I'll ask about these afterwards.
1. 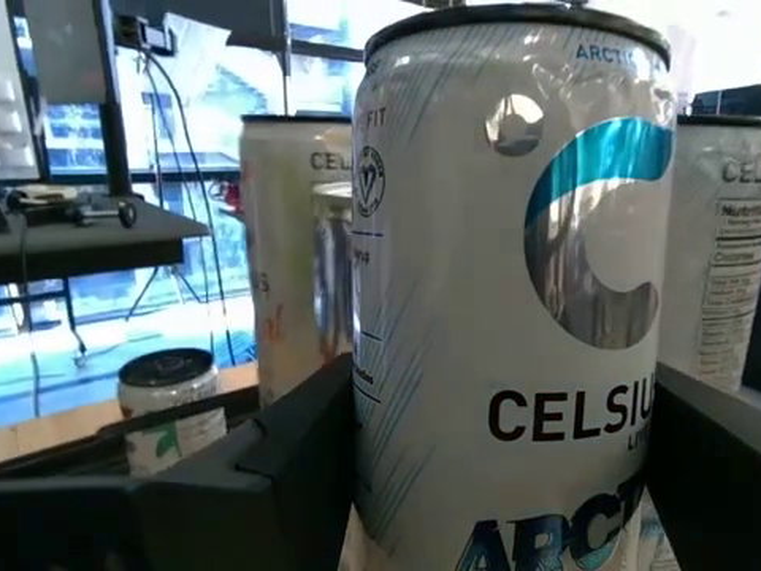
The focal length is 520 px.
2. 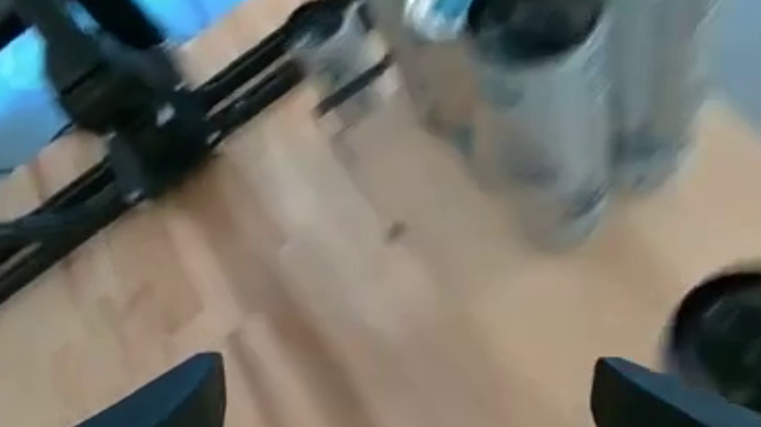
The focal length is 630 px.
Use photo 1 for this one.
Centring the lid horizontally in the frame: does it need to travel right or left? right
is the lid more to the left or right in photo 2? right
